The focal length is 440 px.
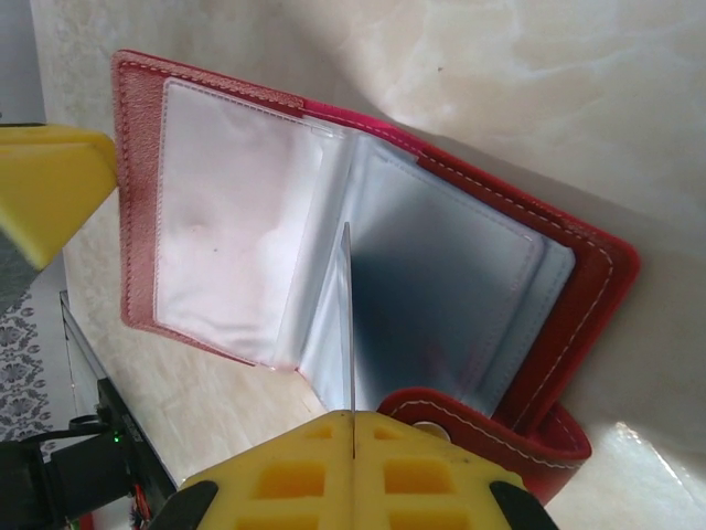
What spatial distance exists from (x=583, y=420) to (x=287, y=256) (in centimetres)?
9.9

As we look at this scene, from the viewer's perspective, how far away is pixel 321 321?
15.6cm

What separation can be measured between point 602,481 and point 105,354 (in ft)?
1.605

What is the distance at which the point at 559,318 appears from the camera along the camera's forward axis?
0.296ft

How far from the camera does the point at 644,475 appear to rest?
91 mm

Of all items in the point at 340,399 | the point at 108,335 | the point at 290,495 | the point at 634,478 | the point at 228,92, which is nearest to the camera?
the point at 290,495

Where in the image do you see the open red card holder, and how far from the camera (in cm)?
(574, 287), 8.7 cm

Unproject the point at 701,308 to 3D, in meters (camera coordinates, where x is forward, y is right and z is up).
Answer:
(0.079, 0.064, -0.007)

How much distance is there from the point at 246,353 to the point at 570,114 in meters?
0.137

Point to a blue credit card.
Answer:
[348, 320]

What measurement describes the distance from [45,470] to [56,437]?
3.2 cm

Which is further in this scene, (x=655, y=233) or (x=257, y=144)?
(x=257, y=144)

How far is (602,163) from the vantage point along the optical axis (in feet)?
0.287

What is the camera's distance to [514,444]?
8.6cm

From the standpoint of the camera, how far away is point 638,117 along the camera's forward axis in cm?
8.2

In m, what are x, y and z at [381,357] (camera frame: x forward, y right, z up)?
(0.129, 0.008, -0.026)

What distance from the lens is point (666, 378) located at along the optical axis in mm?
85

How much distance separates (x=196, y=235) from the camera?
15.1 centimetres

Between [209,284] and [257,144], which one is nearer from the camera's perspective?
[257,144]
